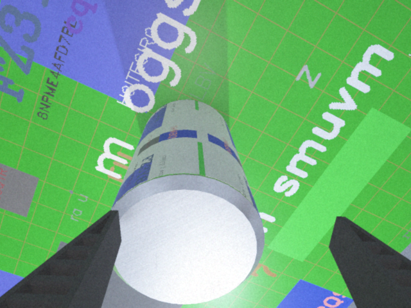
Q: Roughly how far is the can located at (187, 209) from the spot at pixel (119, 259) in the actual scene? Answer in a sentence.
A: Measured point to point, the can located at (187, 209) and the spot at pixel (119, 259) are 3.6 centimeters apart.
Q: Which one is more distant from the lens: the can located at (187, 209) or the spot at pixel (337, 289)? Answer in a sentence.
A: Of the can located at (187, 209) and the spot at pixel (337, 289), the camera is farther from the spot at pixel (337, 289).
Q: Need depth of the spot at pixel (390, 57) from the camera. Answer in a sentence.
A: From the lens, the spot at pixel (390, 57) is about 21.4 centimeters away.
Q: What's the depth of the spot at pixel (56, 116) in this frame? Answer in a sentence.
A: The camera's distance to the spot at pixel (56, 116) comes out to 21.9 centimeters.
Q: Along the viewing direction, how far away is the spot at pixel (119, 259)? Answer in a sentence.
A: The z-distance from the camera to the spot at pixel (119, 259) is 12.0 centimeters.
Q: Is the spot at pixel (119, 117) less than 38 centimeters from the camera? (Y/N)
A: Y.
